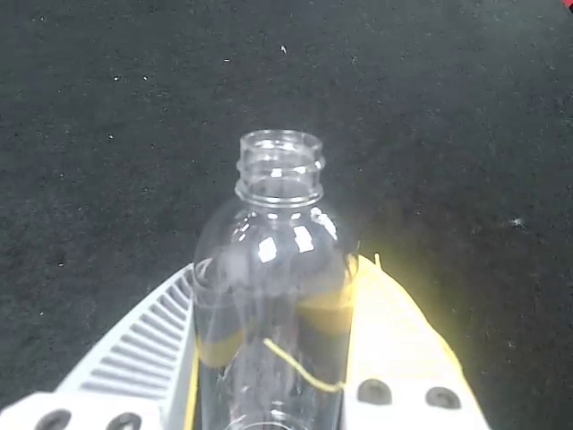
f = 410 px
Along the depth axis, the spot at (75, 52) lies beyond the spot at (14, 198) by 2.0 inches.
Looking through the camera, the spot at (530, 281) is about 10.0 inches away.
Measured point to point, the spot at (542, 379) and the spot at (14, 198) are 11.6 inches apart.
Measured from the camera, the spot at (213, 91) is 10.3 inches away.
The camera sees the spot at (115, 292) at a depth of 7.6 inches.
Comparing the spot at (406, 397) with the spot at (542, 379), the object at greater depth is the spot at (542, 379).
